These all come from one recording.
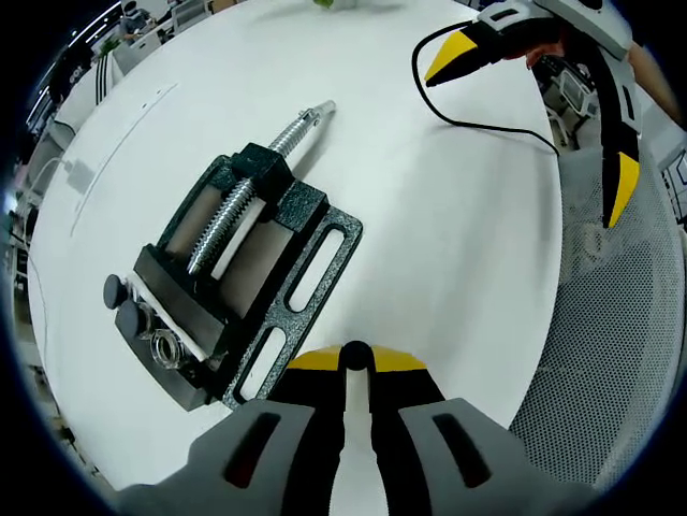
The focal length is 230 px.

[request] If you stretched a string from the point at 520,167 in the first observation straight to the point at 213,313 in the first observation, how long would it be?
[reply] 0.287 meters
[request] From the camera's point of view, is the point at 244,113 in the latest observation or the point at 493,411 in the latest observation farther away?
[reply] the point at 244,113 in the latest observation
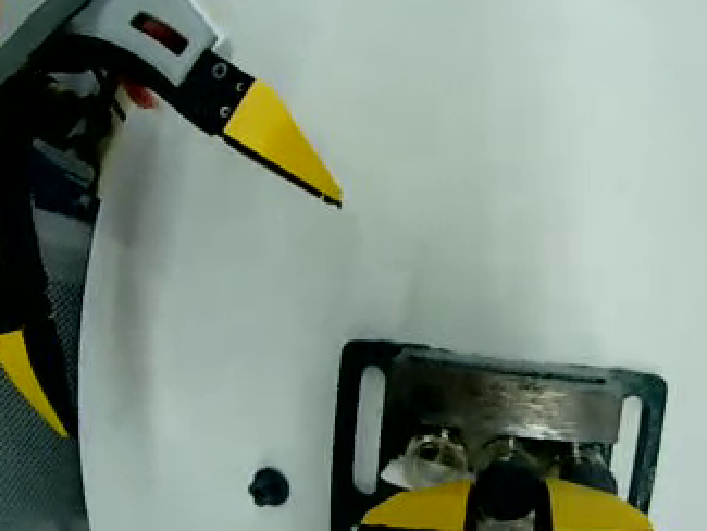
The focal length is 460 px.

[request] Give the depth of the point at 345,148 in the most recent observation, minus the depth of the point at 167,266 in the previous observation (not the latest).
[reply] 0.119 meters
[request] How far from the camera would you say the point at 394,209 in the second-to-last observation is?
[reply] 0.156 meters
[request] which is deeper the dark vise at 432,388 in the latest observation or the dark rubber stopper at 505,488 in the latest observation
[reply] the dark vise
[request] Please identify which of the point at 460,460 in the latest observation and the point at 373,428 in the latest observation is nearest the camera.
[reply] the point at 460,460 in the latest observation
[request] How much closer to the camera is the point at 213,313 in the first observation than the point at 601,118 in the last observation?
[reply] 0.090 meters
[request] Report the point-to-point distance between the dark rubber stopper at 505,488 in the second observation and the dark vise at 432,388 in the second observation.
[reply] 0.042 meters
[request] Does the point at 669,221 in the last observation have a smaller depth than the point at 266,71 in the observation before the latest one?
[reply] yep
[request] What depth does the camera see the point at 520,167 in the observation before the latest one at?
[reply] 0.182 meters
